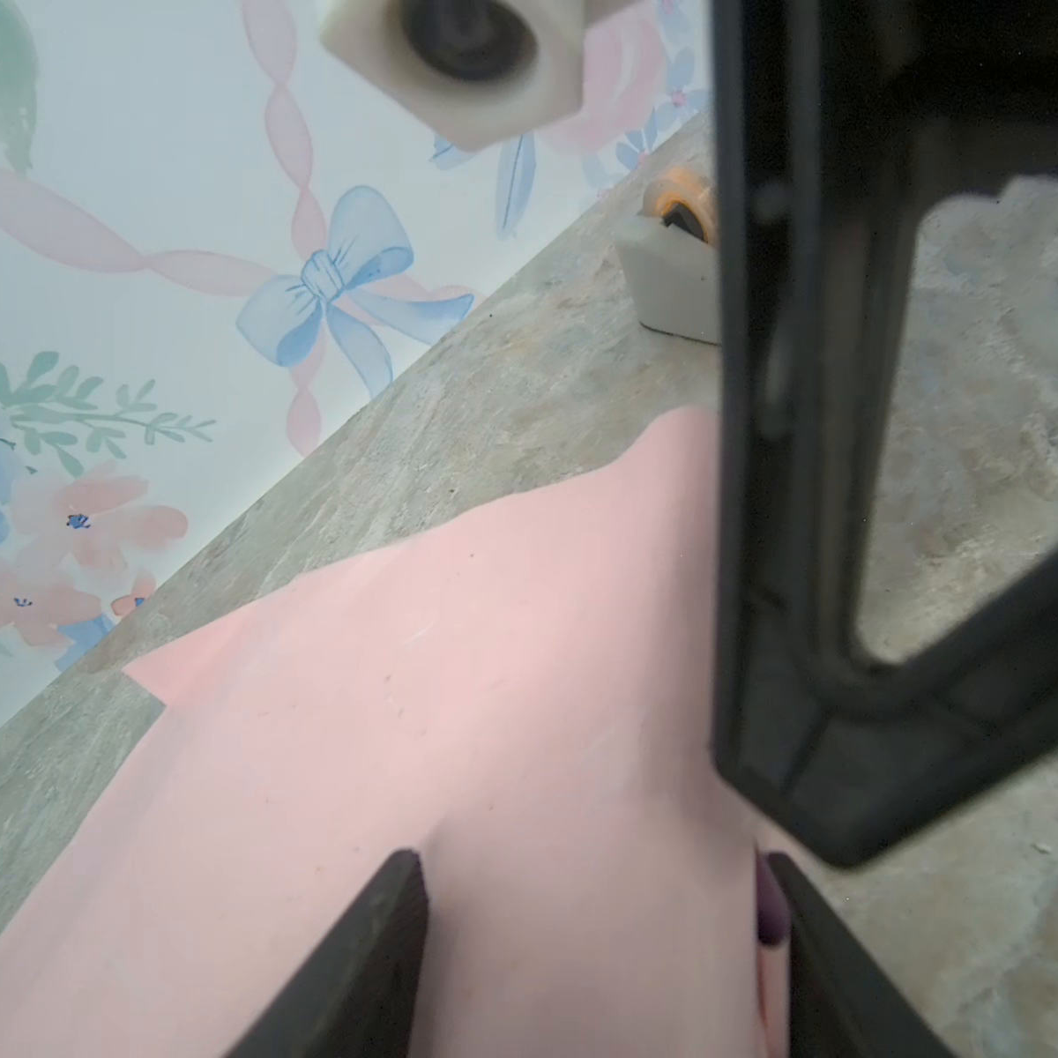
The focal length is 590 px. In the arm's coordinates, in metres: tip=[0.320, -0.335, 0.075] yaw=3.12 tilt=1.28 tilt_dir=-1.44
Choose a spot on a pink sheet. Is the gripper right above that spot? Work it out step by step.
Pink sheet: pixel (449, 732)
Where the gripper would land: (598, 873)
Gap right in the picture ≈ -0.022 m
Gap up in the picture ≈ 0.022 m
Picture right, in the arm's axes = (cos(yaw), sin(yaw)) = (cos(3.12), sin(3.12)) = (-1.000, 0.022)
Picture up, in the arm's axes = (-sin(yaw), cos(yaw)) = (-0.022, -1.000)
Move = gap right * picture right + gap up * picture up = -0.022 * (-1.000, 0.022) + 0.022 * (-0.022, -1.000) = (0.022, -0.022) m
New position = tip + move = (0.320, -0.335) + (0.022, -0.022) = (0.342, -0.357) m
Length of the move = sqrt(0.022^2 + (-0.022)^2) = 0.031 m
Lined up (within 0.02 m)? 0.031 >= 0.02, so no
